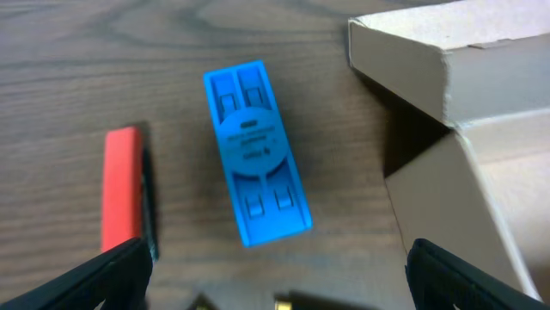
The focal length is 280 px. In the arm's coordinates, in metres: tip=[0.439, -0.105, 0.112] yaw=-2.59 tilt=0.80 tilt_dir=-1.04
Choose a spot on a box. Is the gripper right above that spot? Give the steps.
Box: pixel (482, 222)
Where the gripper would land: (272, 254)
Error right in the picture ≈ 0.097 m
Error up in the picture ≈ 0.015 m
Picture right, in the arm's axes = (cos(yaw), sin(yaw)) = (cos(-2.59), sin(-2.59)) = (-0.852, -0.524)
Picture up, in the arm's axes = (-sin(yaw), cos(yaw)) = (0.524, -0.852)
Move = error right × picture right + error up × picture up = 0.097 × (-0.852, -0.524) + 0.015 × (0.524, -0.852) = (-0.075, -0.064) m
Target = tip + move = (0.439, -0.105) + (-0.075, -0.064) = (0.364, -0.169) m
Length of the move = √((-0.075)² + (-0.064)²) = 0.099 m
Lined up (within 0.02 m)? 0.099 ≥ 0.02, so no
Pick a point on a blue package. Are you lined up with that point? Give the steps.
Blue package: pixel (264, 183)
Where the gripper would land: (272, 254)
Error right in the picture ≈ -0.006 m
Error up in the picture ≈ 0.049 m
Picture right, in the arm's axes = (cos(yaw), sin(yaw)) = (cos(-2.59), sin(-2.59)) = (-0.852, -0.524)
Picture up, in the arm's axes = (-sin(yaw), cos(yaw)) = (0.524, -0.852)
Move = error right × picture right + error up × picture up = -0.006 × (-0.852, -0.524) + 0.049 × (0.524, -0.852) = (0.031, -0.039) m
Target = tip + move = (0.439, -0.105) + (0.031, -0.039) = (0.470, -0.144) m
Length of the move = √(0.031² + (-0.039)²) = 0.050 m
Lined up (within 0.02 m)? 0.050 ≥ 0.02, so no
